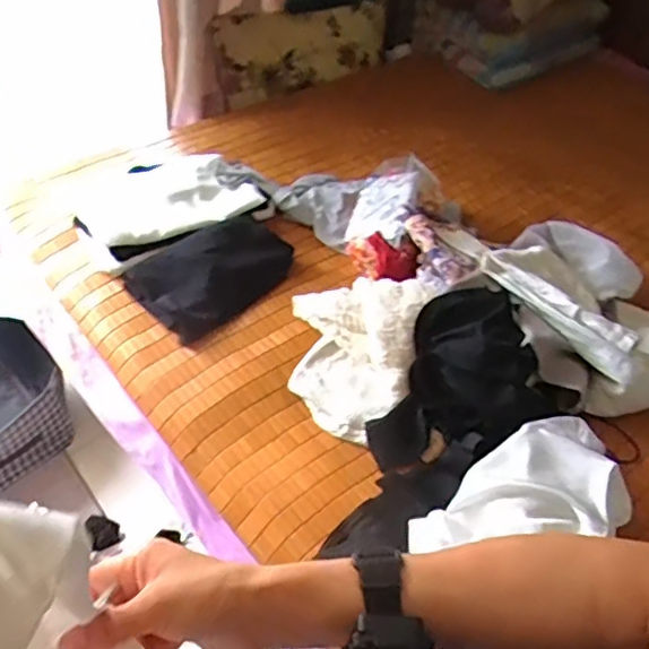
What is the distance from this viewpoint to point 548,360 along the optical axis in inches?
46.38

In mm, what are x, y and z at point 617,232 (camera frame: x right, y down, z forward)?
(773, -243, 1755)

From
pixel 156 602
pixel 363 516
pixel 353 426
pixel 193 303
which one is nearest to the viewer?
pixel 156 602

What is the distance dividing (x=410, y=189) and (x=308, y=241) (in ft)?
0.828

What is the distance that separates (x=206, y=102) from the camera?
6.709ft

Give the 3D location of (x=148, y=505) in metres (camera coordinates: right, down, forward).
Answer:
(-0.404, 0.417, 1.532)

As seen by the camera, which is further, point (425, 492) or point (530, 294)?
point (530, 294)

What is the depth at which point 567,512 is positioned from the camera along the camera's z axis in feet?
3.265

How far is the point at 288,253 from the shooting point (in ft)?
4.632

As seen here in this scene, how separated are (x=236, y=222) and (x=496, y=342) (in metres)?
0.584

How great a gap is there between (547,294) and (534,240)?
1.083ft

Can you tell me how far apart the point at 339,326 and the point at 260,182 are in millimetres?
442

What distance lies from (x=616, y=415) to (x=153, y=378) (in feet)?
2.769

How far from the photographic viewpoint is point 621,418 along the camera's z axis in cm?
120.4

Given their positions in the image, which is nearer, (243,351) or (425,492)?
(425,492)

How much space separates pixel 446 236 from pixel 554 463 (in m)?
0.501

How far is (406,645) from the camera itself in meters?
0.332

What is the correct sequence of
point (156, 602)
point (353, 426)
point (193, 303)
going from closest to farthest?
1. point (156, 602)
2. point (353, 426)
3. point (193, 303)

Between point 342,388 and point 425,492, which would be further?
point 342,388

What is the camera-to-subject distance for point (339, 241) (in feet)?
4.913

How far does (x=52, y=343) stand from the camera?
4.880ft

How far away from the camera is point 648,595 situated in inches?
13.45

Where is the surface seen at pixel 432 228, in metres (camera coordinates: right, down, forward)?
(0.217, -0.192, 1.342)
